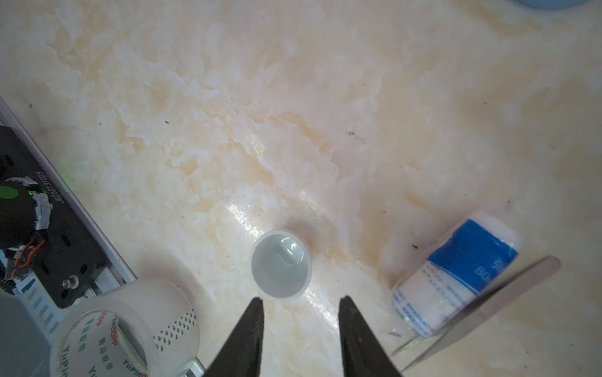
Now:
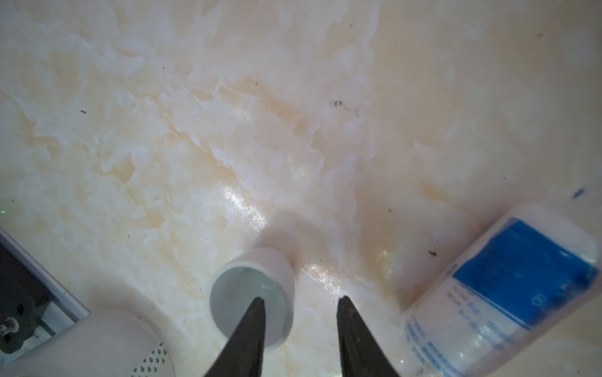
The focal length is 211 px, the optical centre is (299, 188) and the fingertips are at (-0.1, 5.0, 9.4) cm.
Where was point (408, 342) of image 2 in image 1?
[393, 306]
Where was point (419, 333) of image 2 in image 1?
[401, 298]
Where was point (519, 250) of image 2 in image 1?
[469, 238]
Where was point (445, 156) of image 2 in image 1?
[424, 176]
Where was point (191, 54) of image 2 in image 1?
[253, 92]
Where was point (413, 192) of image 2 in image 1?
[401, 199]
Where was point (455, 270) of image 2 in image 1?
[428, 255]
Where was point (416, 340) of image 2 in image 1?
[398, 303]
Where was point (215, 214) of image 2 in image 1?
[254, 205]
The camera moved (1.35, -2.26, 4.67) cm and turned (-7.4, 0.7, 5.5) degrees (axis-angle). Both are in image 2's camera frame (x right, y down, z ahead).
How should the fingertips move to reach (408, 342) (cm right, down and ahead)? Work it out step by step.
In image 1: (393, 306)
Lens distortion: small
Corrected for the turn = (393, 306) rotated by (7.4, -0.7, -5.5) degrees = (394, 263)
Parallax in y = 263 - 342 = -79 px
Pixels from centre = 263 - 188 = 75 px
Depth = (focal length · move down - pixels from centre · move ahead) / parallax = (211 · (-2.26) - 75 · 4.67) / (-79) = (-476.86 - 350.25) / (-79) = -827.11 / (-79) = 10.5 cm
Right of the camera ≈ 5.4 cm
Down from the camera ≈ 7.2 cm
Offset = (right, down, depth) - fingertips = (5.4, 7.2, 10.5) - (-0.1, 5.0, 9.4) = (5.5, 2.2, 1.1) cm
Between the fingers? no
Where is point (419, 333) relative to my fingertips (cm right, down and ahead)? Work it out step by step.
In image 1: (401, 298)
Lens distortion: small
Corrected for the turn = (401, 298) rotated by (7.4, -0.7, -5.5) degrees = (401, 256)
Parallax in y = 256 - 333 = -77 px
Pixels from centre = 256 - 188 = 68 px
Depth = (focal length · move down - pixels from centre · move ahead) / parallax = (211 · (-2.26) - 68 · 4.67) / (-77) = (-476.86 - 317.56) / (-77) = -794.42 / (-77) = 10.3 cm
Right of the camera ≈ 5.9 cm
Down from the camera ≈ 6.6 cm
Offset = (right, down, depth) - fingertips = (5.9, 6.6, 10.3) - (-0.1, 5.0, 9.4) = (6.0, 1.6, 0.9) cm
Between the fingers? no
